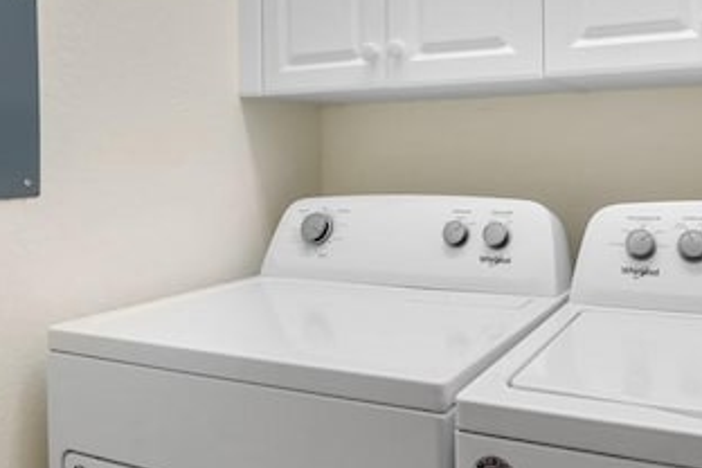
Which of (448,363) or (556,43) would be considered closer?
(448,363)

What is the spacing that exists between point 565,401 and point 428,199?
75 cm

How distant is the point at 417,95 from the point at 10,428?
100 centimetres

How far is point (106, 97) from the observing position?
125 centimetres

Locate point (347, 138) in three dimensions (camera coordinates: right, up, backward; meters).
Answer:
(0.00, 0.26, -1.79)

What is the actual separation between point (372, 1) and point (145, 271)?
699mm

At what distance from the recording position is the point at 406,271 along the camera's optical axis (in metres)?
1.37

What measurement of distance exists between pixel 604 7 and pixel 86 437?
1.09m

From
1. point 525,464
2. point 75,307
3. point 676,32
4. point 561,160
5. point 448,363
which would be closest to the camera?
point 525,464

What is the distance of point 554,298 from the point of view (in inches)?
47.1

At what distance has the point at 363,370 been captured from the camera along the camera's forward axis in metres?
0.85

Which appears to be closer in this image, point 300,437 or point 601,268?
point 300,437

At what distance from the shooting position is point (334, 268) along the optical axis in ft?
4.83

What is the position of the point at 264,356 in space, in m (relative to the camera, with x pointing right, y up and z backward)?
(-0.11, -0.16, -0.93)

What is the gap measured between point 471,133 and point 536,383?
91 cm

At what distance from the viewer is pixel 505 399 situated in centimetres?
74

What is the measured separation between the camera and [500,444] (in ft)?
2.37

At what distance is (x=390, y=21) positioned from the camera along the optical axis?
133 cm

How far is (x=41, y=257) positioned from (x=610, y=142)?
113cm

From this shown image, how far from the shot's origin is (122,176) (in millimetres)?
1294

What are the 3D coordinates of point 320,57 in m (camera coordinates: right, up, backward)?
(-0.06, 0.39, -1.42)

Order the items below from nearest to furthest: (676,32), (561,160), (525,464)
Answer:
1. (525,464)
2. (676,32)
3. (561,160)

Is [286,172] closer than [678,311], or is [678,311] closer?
[678,311]
